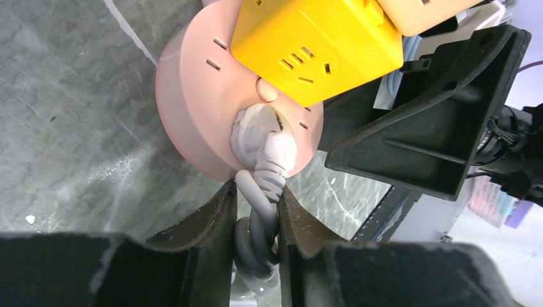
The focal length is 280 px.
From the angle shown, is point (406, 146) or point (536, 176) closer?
point (406, 146)

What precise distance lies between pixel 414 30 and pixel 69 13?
0.154 m

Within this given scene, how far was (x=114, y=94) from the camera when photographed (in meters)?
0.146

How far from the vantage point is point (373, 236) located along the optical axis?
0.457m

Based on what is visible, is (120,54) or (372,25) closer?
(372,25)

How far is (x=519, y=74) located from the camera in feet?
2.053

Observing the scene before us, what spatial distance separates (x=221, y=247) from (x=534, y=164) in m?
0.250

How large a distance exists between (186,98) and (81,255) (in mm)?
103

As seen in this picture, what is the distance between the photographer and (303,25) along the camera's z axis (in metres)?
0.110

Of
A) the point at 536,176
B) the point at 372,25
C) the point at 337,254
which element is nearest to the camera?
the point at 337,254

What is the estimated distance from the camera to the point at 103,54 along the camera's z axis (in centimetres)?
13.7

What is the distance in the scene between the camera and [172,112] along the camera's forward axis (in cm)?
13.3

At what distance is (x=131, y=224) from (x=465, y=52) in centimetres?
22.9

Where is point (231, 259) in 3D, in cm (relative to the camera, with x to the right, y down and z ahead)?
(-1.7, 4.4, 11.7)

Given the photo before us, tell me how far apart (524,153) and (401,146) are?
139 mm

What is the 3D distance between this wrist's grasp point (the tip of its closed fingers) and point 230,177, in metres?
0.018

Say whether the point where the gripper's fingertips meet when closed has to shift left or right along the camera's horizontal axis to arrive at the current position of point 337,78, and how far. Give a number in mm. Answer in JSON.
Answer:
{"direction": "right", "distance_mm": 39}

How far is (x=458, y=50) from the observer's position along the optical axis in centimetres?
18.4

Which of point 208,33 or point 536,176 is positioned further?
point 536,176

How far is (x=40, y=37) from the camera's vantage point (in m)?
0.120

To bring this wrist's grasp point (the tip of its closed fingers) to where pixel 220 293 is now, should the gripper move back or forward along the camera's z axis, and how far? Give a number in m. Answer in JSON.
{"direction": "back", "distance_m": 0.055}

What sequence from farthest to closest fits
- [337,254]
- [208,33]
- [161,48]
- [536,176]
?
1. [536,176]
2. [161,48]
3. [208,33]
4. [337,254]

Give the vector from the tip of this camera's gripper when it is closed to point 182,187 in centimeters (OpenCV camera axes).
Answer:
(-5.5, 0.5, 4.3)

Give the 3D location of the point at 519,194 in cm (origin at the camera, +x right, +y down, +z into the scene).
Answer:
(23.4, 3.7, 25.8)

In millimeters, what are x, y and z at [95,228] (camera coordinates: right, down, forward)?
(-104, 44, 163)

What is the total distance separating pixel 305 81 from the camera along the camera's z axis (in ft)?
0.468
